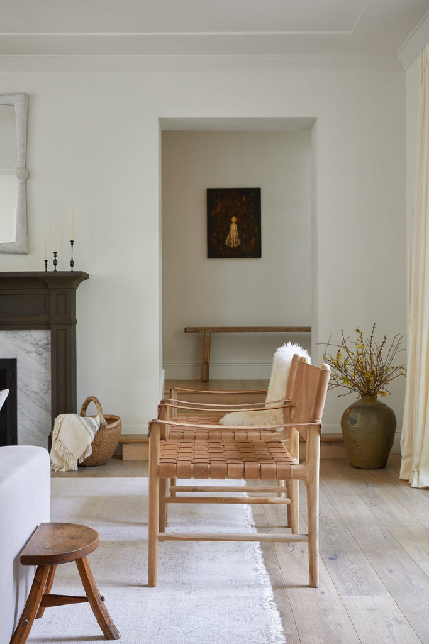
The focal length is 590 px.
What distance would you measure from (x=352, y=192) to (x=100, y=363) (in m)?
2.25

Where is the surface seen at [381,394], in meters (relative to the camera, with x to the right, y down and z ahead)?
(1.11, 0.48, 3.94)

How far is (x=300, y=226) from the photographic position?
6520 mm

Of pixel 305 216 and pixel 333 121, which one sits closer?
pixel 333 121

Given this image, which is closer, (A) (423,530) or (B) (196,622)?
(B) (196,622)

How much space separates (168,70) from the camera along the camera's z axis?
14.1 feet

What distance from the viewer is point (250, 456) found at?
91.9 inches

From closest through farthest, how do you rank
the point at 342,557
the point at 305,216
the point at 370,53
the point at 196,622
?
1. the point at 196,622
2. the point at 342,557
3. the point at 370,53
4. the point at 305,216

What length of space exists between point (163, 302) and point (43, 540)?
4.85 metres

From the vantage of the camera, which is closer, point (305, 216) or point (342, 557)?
point (342, 557)

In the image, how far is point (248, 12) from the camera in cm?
359

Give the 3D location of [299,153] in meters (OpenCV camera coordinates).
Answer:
(0.94, -1.86, 6.50)

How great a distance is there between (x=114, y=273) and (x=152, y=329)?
0.50 metres

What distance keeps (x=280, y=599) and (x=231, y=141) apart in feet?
17.3

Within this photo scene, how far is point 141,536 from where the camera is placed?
2684 millimetres

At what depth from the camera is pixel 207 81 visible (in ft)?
14.2

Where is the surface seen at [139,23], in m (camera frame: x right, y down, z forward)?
(-0.47, -1.88, 3.71)

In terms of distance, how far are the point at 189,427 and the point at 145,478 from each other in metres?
1.38

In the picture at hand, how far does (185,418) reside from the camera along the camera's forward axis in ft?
10.1

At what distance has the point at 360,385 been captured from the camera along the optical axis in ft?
13.1

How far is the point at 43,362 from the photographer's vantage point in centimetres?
425

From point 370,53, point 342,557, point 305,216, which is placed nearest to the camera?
point 342,557

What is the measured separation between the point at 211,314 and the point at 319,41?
3202 mm
